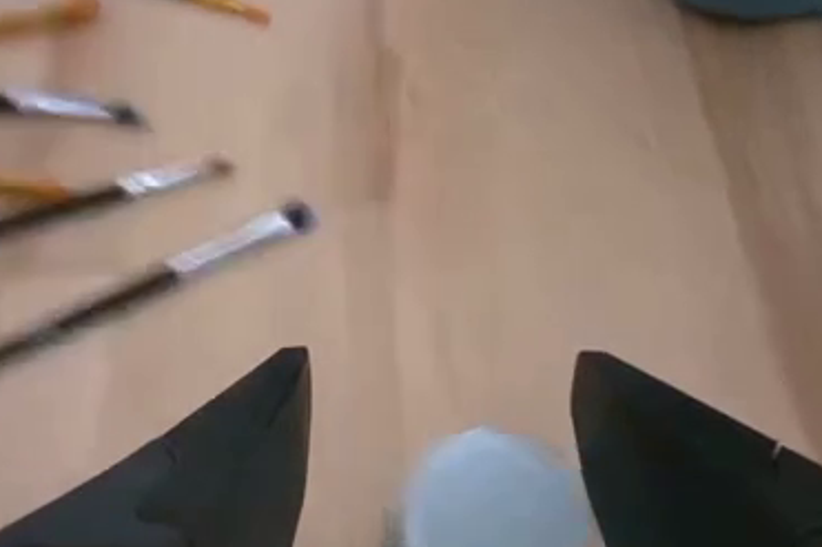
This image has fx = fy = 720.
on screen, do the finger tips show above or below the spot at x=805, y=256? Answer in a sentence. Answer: The finger tips appear below the spot at x=805, y=256 in the picture.
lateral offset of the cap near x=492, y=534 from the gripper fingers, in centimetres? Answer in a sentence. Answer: The lateral offset of the cap near x=492, y=534 from the gripper fingertips is 1.7 cm to the right.
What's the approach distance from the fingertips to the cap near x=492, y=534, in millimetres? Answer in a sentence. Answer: Projected onto the approach axis, the distance from the fingertips to the cap near x=492, y=534 comes to 60 mm.
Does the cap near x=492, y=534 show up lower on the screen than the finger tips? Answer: Yes.
